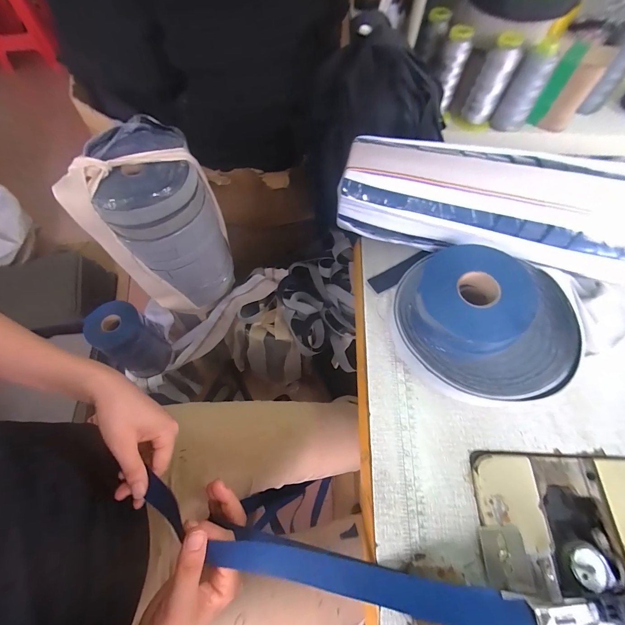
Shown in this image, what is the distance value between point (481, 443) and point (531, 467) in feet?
0.16

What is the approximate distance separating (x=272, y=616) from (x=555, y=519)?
0.33 metres

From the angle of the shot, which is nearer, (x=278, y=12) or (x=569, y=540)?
(x=569, y=540)

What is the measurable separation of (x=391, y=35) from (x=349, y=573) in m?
0.65

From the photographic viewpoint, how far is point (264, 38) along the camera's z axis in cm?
55.4

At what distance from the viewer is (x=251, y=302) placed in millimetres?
725

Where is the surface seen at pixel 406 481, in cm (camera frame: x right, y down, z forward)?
(9.4, 16.9, 30.4)

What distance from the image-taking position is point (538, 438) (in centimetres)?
32.3

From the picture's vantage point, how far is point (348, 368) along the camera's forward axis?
2.554ft

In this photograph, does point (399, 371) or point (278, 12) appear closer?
point (399, 371)

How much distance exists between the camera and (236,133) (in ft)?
1.88

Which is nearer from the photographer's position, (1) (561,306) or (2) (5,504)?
(2) (5,504)

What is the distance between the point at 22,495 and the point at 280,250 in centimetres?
72.2

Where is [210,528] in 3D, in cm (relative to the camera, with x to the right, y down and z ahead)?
(-9.7, 20.4, 27.8)

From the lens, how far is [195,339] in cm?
76.9

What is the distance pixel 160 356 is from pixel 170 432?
436mm

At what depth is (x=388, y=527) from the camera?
0.29 metres

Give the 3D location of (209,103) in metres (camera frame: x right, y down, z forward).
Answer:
(-0.178, -0.357, 0.523)

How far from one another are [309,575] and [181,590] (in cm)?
11.0

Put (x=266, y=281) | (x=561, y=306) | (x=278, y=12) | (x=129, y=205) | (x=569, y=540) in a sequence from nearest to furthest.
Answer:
(x=569, y=540)
(x=561, y=306)
(x=129, y=205)
(x=278, y=12)
(x=266, y=281)

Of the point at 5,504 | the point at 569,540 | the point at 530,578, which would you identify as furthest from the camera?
the point at 569,540

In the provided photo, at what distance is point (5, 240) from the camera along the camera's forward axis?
1034 mm

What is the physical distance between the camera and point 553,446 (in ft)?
1.05
